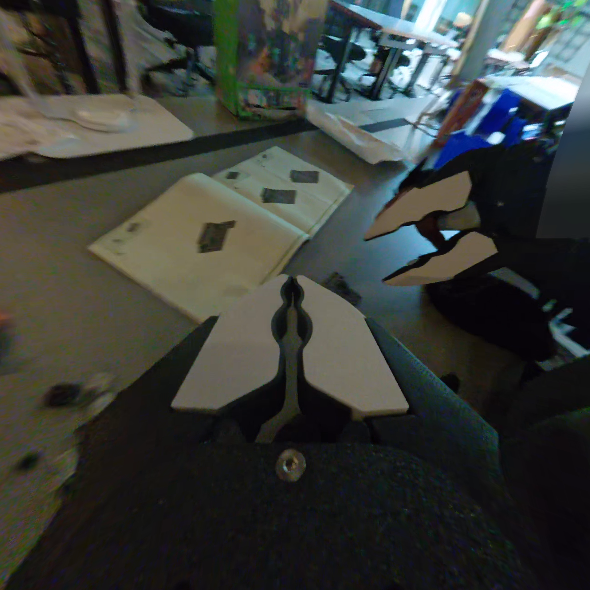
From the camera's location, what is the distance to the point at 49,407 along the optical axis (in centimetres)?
17.6

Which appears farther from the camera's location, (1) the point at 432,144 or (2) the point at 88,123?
(1) the point at 432,144

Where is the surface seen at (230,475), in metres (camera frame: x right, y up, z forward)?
(-0.012, -0.035, 0.047)

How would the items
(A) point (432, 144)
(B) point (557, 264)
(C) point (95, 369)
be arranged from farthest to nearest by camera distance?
(A) point (432, 144) → (B) point (557, 264) → (C) point (95, 369)

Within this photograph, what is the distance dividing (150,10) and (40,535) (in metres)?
2.83

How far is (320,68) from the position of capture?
3.30 metres

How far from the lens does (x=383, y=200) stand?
18.91 inches

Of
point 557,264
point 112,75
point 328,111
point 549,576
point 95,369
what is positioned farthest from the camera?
point 112,75

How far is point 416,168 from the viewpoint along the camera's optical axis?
235 mm

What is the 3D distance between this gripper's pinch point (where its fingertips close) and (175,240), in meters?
0.20

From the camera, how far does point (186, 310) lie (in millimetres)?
247

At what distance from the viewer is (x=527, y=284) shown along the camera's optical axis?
0.44 meters

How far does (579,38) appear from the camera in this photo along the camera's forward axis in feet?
13.05

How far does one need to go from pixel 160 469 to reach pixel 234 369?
0.03m

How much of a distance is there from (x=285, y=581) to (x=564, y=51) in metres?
7.36

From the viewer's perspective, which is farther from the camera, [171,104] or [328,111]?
[328,111]

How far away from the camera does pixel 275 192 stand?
39.8cm

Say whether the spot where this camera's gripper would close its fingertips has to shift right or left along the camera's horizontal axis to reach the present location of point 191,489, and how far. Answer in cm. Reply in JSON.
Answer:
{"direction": "left", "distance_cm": 1.8}

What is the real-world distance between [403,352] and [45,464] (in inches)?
9.22

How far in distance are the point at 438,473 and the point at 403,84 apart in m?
5.78

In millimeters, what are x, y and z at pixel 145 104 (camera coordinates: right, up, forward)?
(-272, 346, 450)

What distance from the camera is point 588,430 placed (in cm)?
17.5

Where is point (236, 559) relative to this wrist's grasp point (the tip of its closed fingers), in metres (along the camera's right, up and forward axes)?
(-0.008, -0.050, -0.106)

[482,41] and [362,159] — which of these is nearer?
[362,159]

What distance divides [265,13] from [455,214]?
1.641 feet

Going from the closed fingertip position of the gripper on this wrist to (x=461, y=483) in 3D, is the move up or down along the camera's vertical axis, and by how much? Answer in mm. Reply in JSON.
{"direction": "down", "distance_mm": 47}

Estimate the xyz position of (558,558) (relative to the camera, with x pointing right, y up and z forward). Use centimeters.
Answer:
(16.1, -16.1, 15.2)
